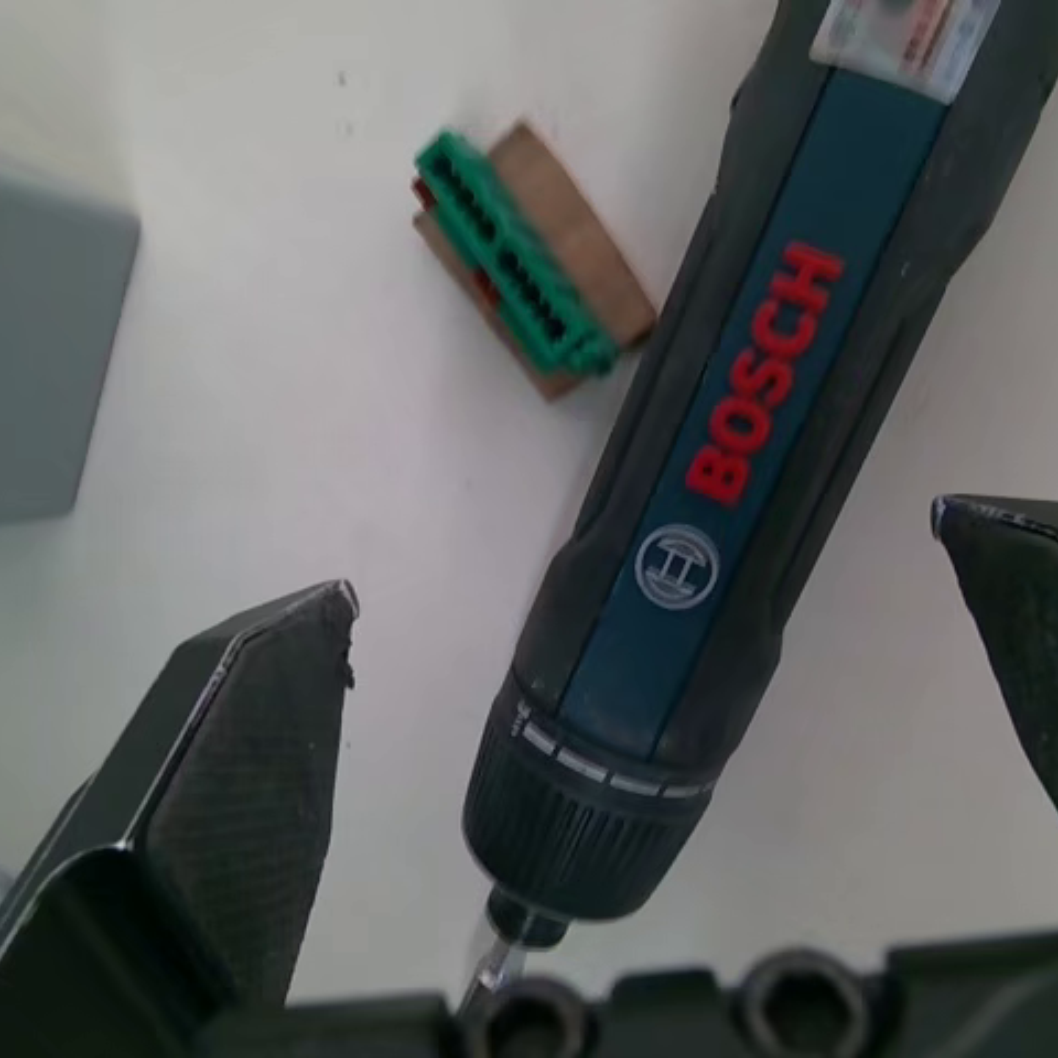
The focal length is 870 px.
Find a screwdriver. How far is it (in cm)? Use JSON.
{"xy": [884, 115], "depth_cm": 9.9}
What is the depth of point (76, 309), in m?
0.161
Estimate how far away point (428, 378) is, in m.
0.152
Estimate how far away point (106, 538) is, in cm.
17.6
